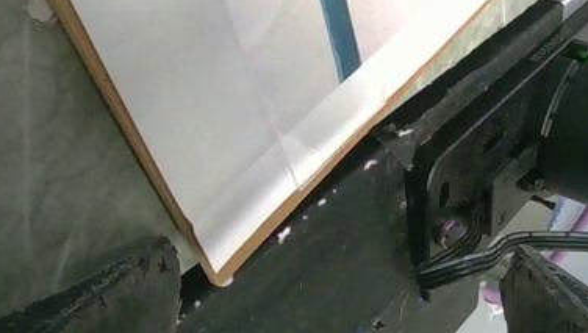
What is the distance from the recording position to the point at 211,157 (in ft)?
0.493

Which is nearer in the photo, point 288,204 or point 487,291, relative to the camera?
point 288,204

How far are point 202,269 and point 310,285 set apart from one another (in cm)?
4.6

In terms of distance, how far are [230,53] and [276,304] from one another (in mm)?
79

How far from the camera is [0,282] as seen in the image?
127mm

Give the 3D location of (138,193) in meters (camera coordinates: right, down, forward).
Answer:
(-0.032, 0.006, 0.144)

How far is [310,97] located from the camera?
0.169m

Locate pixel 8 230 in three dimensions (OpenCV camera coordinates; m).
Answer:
(-0.050, 0.011, 0.125)

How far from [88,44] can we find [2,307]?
5.1cm

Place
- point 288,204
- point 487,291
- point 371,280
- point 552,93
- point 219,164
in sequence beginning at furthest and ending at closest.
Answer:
point 487,291
point 552,93
point 371,280
point 288,204
point 219,164

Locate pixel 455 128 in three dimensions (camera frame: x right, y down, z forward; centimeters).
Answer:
(5.7, -1.3, 23.0)

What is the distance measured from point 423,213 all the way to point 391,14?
0.075m

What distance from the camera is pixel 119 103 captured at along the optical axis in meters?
0.131

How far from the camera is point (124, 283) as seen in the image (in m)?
0.117

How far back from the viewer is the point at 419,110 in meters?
0.222

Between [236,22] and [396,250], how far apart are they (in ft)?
0.388

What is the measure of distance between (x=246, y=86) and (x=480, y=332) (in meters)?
0.230

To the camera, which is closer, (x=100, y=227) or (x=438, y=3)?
(x=100, y=227)

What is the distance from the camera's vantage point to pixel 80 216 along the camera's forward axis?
135mm

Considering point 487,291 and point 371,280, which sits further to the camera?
point 487,291

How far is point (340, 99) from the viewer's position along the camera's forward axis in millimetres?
178

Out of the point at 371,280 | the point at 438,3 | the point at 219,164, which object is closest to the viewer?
the point at 219,164

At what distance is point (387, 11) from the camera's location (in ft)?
0.594
